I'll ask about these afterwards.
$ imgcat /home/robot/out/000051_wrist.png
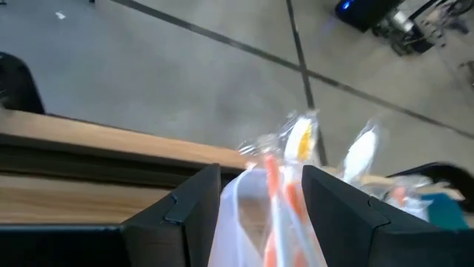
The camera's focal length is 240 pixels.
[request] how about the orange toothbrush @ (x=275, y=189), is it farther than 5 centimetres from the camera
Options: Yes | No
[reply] Yes
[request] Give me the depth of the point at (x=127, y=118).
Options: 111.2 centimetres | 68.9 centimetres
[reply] 111.2 centimetres
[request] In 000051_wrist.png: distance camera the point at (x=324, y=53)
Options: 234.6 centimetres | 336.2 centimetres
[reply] 234.6 centimetres
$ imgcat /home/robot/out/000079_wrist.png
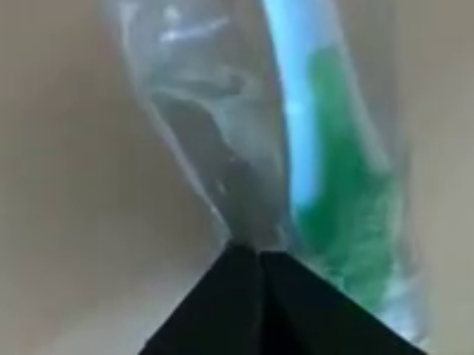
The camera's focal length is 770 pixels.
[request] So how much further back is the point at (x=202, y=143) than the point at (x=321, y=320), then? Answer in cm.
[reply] 2.5 centimetres
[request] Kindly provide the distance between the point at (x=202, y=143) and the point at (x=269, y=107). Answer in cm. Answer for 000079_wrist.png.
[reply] 1.0 centimetres
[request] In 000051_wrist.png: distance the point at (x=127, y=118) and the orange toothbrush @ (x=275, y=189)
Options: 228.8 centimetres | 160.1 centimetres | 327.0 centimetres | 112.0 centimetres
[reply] 112.0 centimetres
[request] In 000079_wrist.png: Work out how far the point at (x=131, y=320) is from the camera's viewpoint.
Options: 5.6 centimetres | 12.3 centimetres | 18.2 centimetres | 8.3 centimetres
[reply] 12.3 centimetres
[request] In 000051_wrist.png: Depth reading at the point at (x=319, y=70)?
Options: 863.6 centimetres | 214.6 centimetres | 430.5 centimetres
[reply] 214.6 centimetres
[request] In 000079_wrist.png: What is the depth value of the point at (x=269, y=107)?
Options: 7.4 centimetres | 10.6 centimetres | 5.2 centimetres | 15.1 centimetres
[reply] 10.6 centimetres
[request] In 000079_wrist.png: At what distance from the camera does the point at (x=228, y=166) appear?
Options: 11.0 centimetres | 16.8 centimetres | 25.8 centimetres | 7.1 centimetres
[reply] 11.0 centimetres
